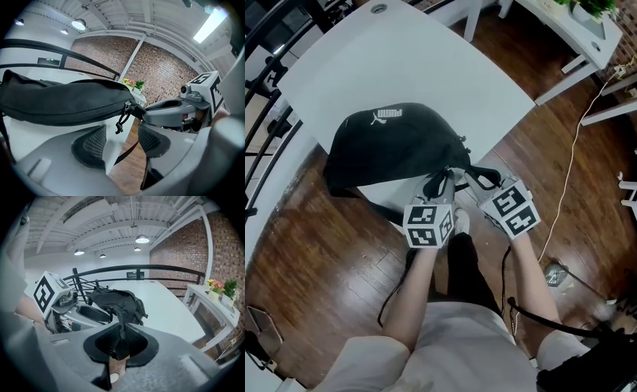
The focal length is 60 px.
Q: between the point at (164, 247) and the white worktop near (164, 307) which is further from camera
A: The point at (164, 247).
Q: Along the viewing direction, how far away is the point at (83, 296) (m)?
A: 1.36 meters.
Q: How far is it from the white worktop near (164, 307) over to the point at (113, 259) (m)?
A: 6.23 meters.
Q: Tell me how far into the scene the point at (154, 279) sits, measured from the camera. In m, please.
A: 0.91 meters.
